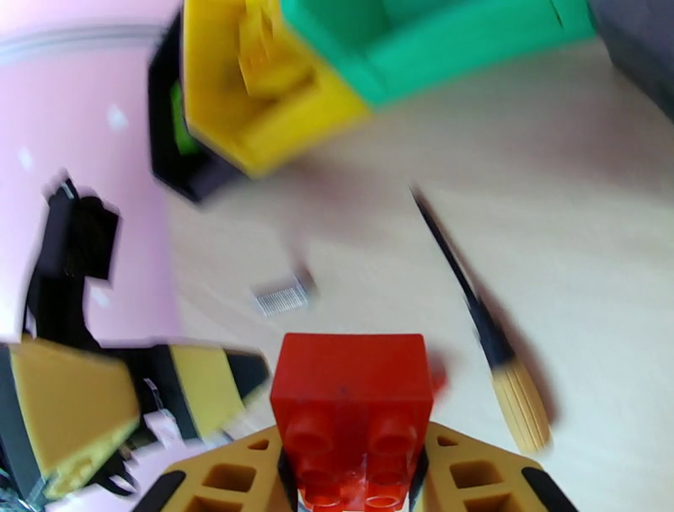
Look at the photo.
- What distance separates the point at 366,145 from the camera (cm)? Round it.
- 21cm
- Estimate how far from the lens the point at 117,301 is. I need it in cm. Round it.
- 52cm
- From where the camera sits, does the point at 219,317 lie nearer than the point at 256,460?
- No
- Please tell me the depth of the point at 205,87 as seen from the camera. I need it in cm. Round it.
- 22cm
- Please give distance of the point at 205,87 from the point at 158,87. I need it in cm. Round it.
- 14cm
